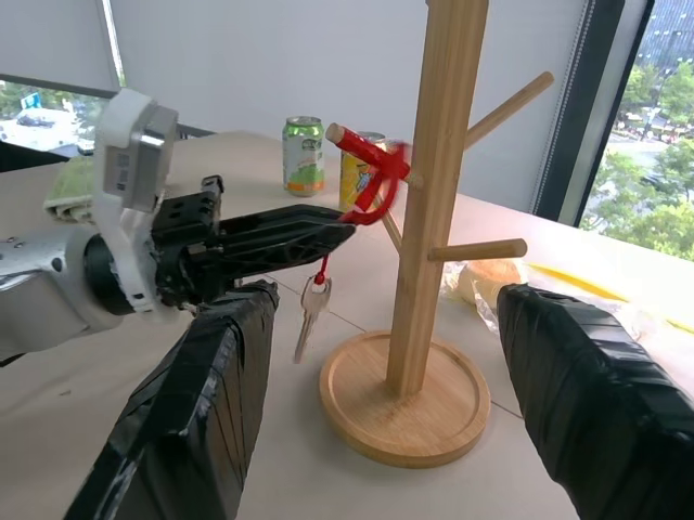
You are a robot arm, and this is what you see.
Can you tell if the spot at x=259, y=376 is closer to the camera than the spot at x=448, y=398? True or false? -> true
I need to know: is the spot at x=592, y=153 over 0.4 m from the camera? True or false? -> true
dist the spot at x=605, y=283 to the spot at x=482, y=443 (m)? -> roughly 0.292 m
Estimate how far from the lens the spot at x=605, y=283 is. (Unit: m) -> It's roughly 0.477 m from the lens.
I'm wondering how far the spot at x=402, y=437 is from the spot at x=592, y=153. (Unit: m) -> roughly 0.799 m
Kindly provide the distance between the spot at x=259, y=376 and the spot at x=448, y=398. (Unit: m) -> Close to 0.257 m.
Depth to the spot at x=482, y=443, please. (Unit: m) -> Depth: 0.291 m.
Estimate the distance between the camera and the spot at x=329, y=452. (Unit: m) -> Its depth is about 0.284 m.
